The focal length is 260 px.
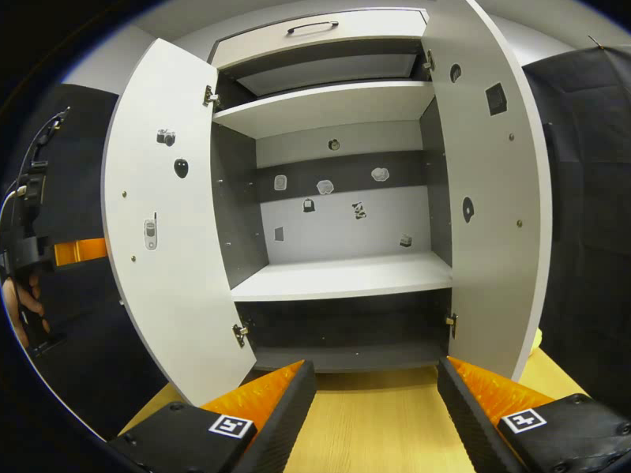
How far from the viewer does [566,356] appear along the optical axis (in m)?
0.544

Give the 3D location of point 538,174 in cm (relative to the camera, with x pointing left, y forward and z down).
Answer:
(-17.8, 14.2, -6.4)

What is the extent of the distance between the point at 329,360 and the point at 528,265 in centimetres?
51.0

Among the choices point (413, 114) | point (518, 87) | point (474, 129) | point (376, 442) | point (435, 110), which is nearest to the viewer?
point (518, 87)

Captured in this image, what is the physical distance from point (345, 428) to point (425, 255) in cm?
53.9

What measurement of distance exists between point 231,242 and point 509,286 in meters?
0.563

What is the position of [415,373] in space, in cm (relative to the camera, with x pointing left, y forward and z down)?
(-24.2, 52.8, 40.6)

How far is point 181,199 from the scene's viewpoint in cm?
41.4

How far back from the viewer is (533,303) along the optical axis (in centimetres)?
15.8

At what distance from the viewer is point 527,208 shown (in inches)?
6.52

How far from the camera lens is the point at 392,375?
0.547m

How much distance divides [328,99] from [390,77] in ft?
1.099

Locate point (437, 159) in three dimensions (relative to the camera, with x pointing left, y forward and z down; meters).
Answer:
(-0.273, 0.512, -0.208)

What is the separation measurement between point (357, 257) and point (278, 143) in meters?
0.458

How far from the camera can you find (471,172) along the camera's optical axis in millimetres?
291

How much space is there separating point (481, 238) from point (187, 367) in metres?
0.517

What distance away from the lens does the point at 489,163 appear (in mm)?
232

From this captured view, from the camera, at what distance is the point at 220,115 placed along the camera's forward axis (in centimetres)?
49.8

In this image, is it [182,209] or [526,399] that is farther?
[182,209]

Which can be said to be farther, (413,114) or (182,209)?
(413,114)

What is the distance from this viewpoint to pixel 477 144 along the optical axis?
0.255 m

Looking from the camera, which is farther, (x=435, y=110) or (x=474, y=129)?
(x=435, y=110)

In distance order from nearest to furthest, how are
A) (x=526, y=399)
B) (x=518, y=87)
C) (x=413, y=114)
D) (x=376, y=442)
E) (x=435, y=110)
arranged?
(x=526, y=399), (x=518, y=87), (x=376, y=442), (x=435, y=110), (x=413, y=114)
